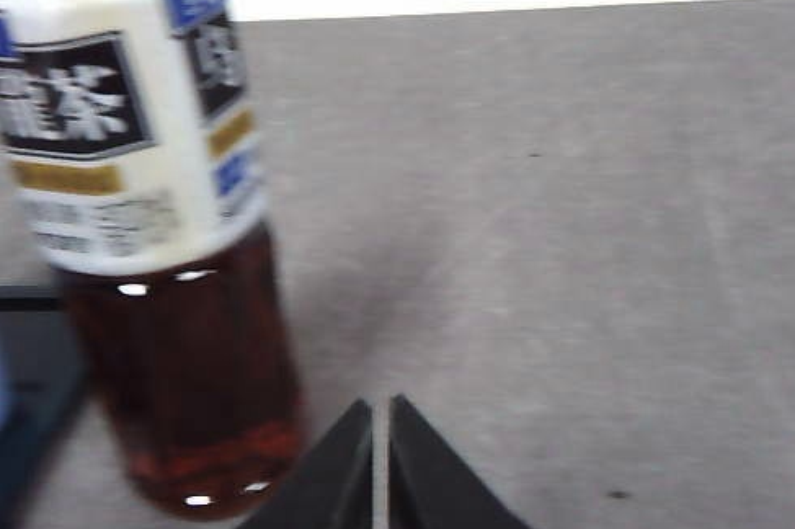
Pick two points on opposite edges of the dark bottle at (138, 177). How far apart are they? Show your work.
True span ≈ 6.3 cm
Edges: (26, 211), (256, 142)
Apparent span = √((256 − 26)² + (211 − 142)²) = 240 px
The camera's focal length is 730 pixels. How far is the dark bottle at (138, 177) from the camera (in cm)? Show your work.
Distance from the camera = focal length × true span / apparent span = 730 × 6.3 / 240 = 19.2 cm
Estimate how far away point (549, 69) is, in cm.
54.6
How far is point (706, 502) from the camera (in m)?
0.238
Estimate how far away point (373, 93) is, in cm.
52.7
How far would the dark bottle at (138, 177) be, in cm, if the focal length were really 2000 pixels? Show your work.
Distance from the camera = focal length × true span / apparent span = 2000 × 6.3 / 240 = 52.5 cm
